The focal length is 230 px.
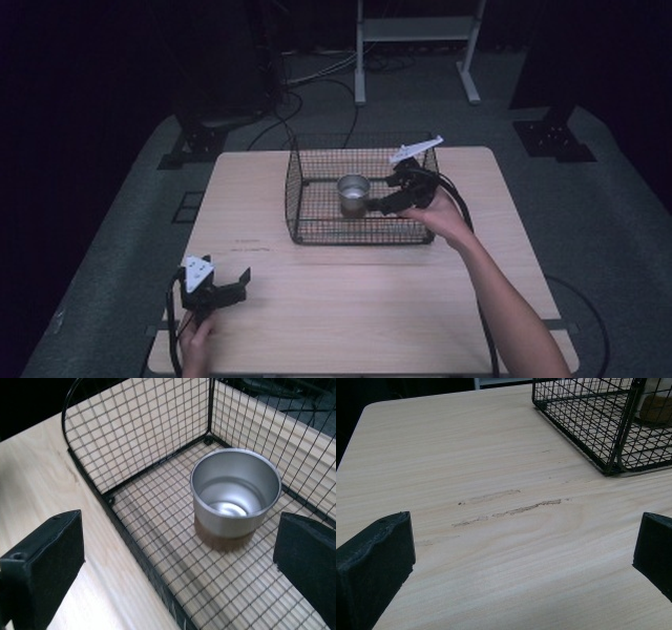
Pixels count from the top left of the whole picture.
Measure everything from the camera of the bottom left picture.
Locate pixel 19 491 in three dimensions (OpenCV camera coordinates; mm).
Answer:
(-235, -21, 346)

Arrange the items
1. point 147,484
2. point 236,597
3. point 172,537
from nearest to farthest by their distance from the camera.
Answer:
point 236,597 → point 172,537 → point 147,484

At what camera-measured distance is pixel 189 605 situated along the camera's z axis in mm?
234

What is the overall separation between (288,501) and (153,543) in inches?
6.88

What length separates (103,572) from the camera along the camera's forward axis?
26.2 cm

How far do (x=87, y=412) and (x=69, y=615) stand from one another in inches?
14.68

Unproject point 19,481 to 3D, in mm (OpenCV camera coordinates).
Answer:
(-243, -37, 358)

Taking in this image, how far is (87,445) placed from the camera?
38.9 centimetres

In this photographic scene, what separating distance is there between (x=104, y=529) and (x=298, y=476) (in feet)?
0.870

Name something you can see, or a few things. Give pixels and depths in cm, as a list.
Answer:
- cup [235, 497]: 26.6 cm

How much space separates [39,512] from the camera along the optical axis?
318mm

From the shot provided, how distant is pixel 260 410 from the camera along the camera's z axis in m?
0.392

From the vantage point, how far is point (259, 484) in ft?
0.780

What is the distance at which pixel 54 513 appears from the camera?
31.5 cm

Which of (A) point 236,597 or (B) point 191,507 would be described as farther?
(B) point 191,507

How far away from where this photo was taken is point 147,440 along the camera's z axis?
0.348 meters

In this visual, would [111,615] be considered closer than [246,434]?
Yes

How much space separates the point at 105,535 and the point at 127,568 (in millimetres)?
56
